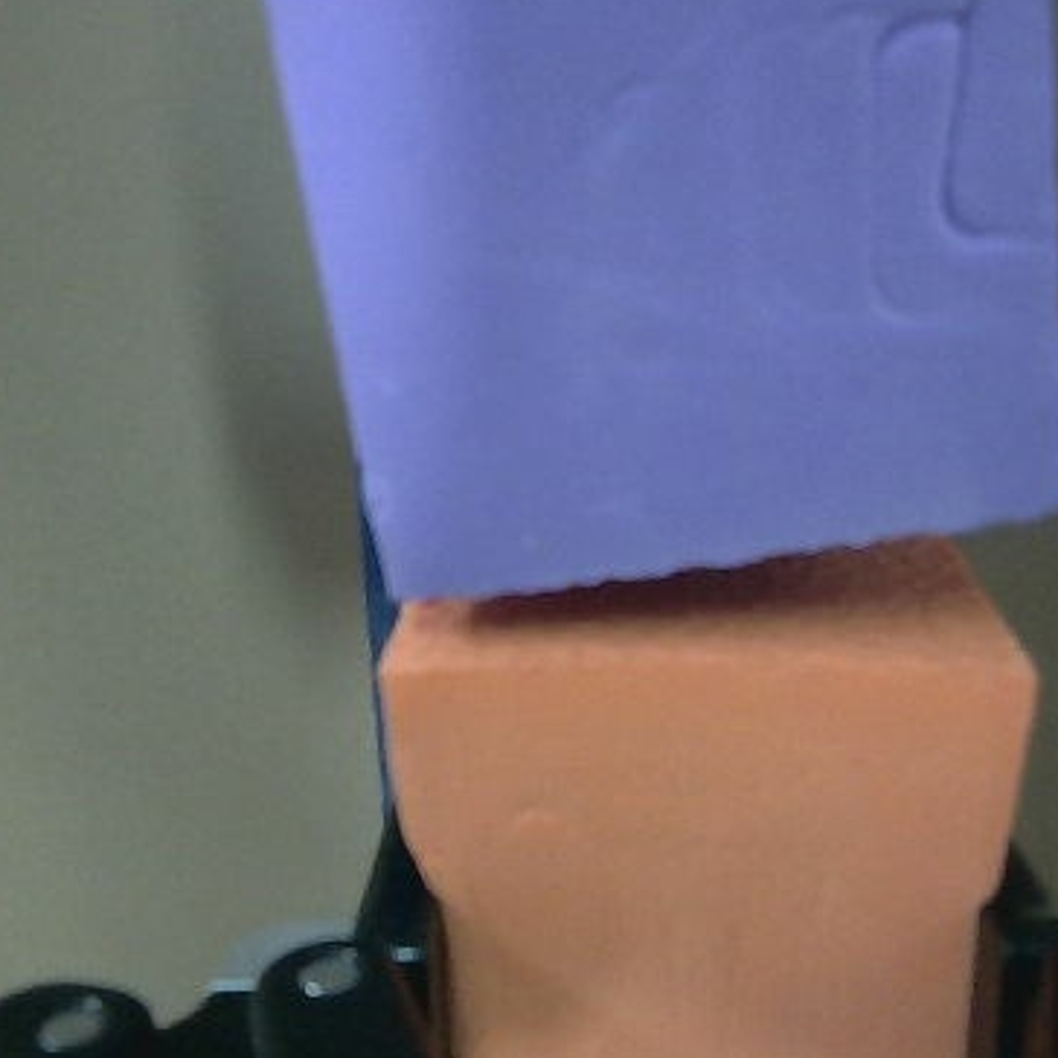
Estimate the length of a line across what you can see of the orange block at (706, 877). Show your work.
Real span ~ 5.1 cm
Edge pixels: (428, 877), (998, 877)
Span in the image = 998 - 428 = 570 px
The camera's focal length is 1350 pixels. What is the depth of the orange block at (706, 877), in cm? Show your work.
Depth = focal length * real span / span in the image = 1350 * 5.1 / 570 = 12.1 cm
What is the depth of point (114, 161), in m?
0.164
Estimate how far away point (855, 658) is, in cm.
11.3
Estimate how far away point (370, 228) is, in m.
0.101
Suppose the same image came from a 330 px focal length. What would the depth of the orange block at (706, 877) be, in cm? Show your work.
Depth = focal length * real span / span in the image = 330 * 5.1 / 570 = 3.0 cm
